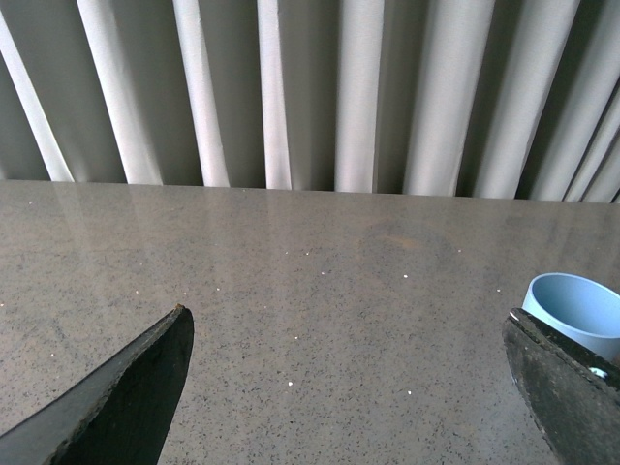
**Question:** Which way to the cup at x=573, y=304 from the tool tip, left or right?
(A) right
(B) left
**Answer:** A

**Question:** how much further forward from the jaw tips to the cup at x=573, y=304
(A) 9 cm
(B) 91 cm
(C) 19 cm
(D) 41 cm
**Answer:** C

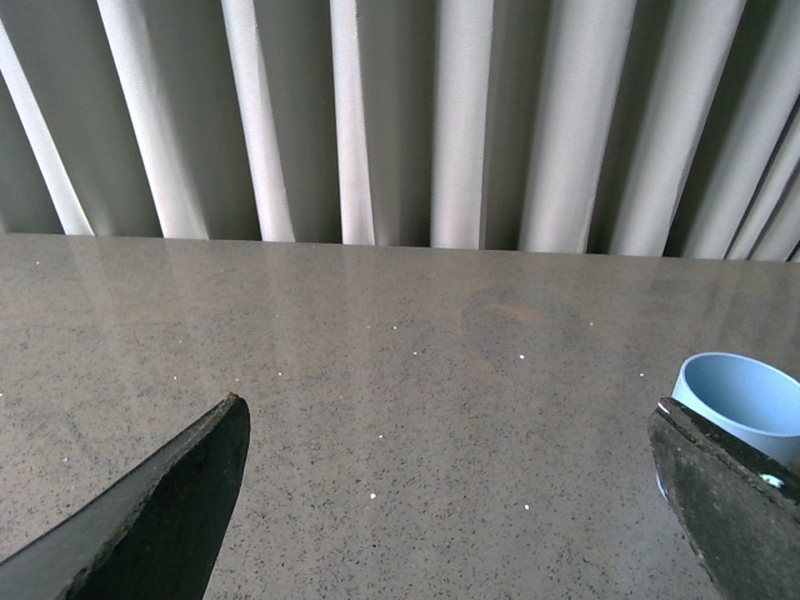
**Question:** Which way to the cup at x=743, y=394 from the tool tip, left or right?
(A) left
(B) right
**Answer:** B

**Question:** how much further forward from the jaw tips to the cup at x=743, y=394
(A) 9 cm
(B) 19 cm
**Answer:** B

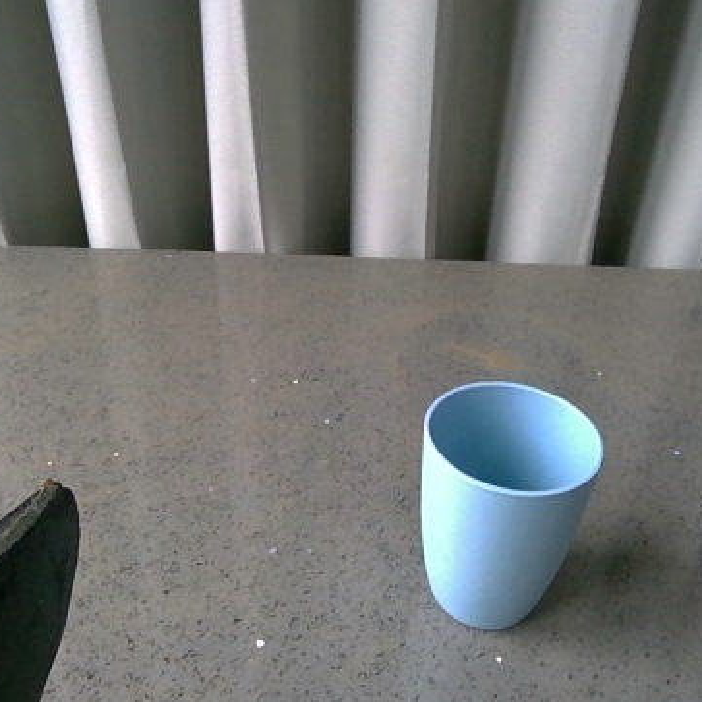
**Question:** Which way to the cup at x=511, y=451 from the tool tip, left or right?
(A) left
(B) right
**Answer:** B

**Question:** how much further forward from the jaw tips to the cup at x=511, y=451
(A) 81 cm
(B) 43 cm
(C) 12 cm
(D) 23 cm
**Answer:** D

